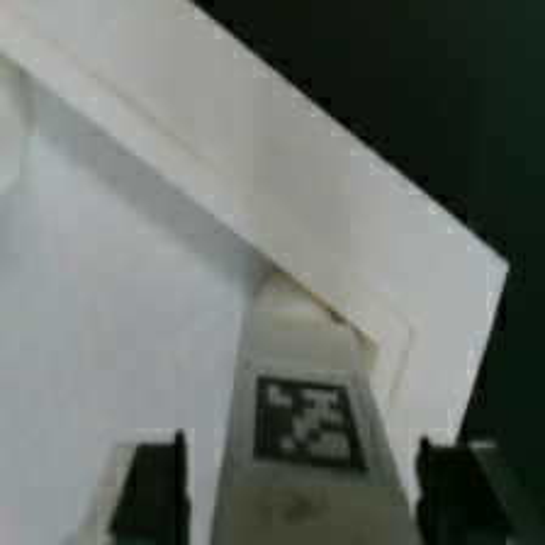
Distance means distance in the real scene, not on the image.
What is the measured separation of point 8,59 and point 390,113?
125 millimetres

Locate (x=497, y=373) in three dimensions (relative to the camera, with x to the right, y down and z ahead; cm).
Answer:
(8.1, 2.2, 14.2)

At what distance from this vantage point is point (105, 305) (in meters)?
0.140

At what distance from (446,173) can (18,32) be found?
0.134 meters

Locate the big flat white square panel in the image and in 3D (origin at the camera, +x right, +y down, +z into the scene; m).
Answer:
(122,317), at (-0.056, 0.010, 0.141)

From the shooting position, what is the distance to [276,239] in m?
0.109

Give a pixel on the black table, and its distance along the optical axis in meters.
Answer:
[463,98], 0.130 meters

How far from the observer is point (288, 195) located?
0.108 metres

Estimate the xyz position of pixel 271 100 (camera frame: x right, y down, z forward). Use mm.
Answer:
(-1, -26, 104)

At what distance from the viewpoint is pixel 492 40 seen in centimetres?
12.8

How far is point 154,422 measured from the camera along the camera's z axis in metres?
0.146

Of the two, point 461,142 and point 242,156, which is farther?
point 461,142

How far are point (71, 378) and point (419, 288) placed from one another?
0.405 ft

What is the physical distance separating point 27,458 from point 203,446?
67mm

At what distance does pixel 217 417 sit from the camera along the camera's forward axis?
14.5cm

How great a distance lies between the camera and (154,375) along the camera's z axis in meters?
0.143

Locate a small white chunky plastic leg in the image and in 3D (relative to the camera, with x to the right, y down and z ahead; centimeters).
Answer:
(305, 402), at (0.6, 1.6, 7.9)

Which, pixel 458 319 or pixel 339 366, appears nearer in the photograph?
pixel 339 366

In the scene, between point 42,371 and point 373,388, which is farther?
point 42,371

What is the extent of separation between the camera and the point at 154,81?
10.4 cm
